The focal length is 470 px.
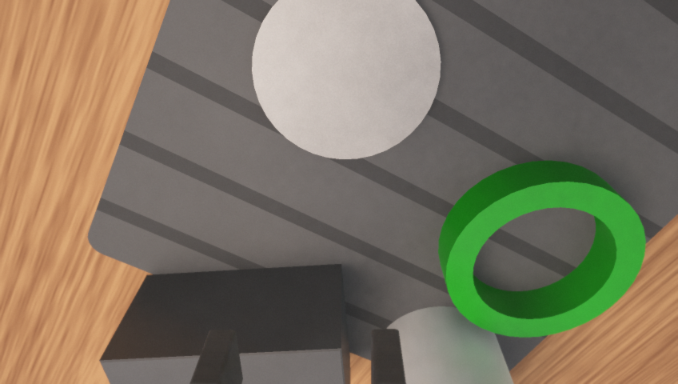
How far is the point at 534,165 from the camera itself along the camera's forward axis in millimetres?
248

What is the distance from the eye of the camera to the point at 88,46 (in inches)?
8.88

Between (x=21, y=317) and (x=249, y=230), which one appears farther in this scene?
(x=21, y=317)

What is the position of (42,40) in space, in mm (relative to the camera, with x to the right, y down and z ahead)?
(-140, -72, 224)

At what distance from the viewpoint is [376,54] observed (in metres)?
0.22

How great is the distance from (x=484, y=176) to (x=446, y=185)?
0.067ft

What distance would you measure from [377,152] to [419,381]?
0.419 feet

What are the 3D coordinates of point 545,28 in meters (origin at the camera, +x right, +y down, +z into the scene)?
(0.095, -0.075, 0.219)

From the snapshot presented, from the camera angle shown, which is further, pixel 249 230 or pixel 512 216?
pixel 249 230

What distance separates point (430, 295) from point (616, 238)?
10.9 centimetres

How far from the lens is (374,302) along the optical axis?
30.1 centimetres

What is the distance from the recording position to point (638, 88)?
0.763ft

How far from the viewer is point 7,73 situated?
232mm

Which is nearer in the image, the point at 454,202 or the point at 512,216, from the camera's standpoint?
the point at 512,216

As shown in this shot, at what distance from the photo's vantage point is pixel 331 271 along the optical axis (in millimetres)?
280

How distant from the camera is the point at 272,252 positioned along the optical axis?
0.927ft

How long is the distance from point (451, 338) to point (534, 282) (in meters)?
0.06
